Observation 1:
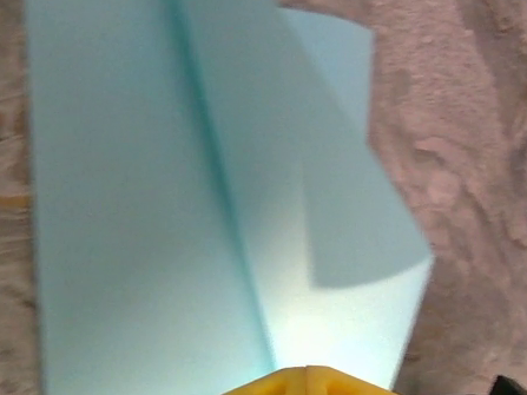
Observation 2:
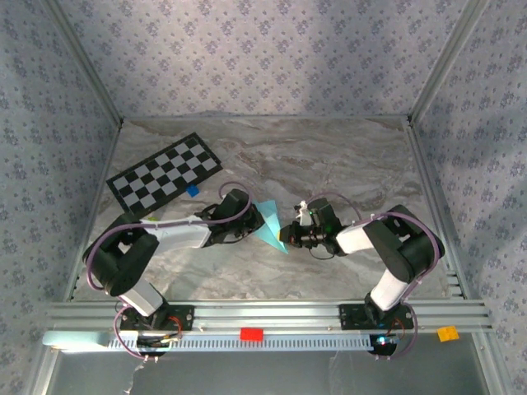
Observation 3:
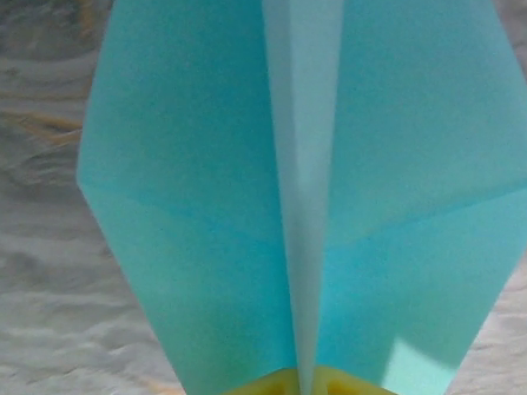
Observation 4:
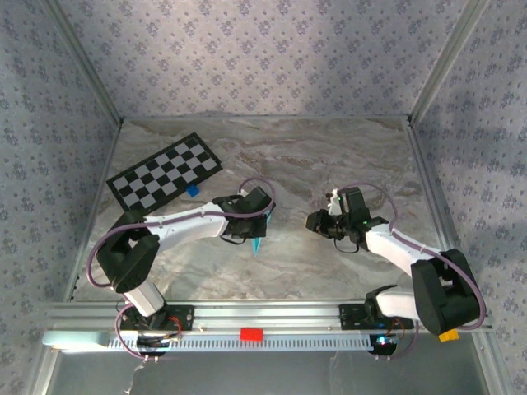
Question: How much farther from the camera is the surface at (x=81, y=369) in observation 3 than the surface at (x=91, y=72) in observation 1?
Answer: 30 mm

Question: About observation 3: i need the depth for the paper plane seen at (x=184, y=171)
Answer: 77 mm

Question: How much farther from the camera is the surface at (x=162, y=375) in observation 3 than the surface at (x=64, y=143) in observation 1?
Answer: 35 mm

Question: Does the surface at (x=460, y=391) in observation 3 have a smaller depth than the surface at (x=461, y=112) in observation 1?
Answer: yes

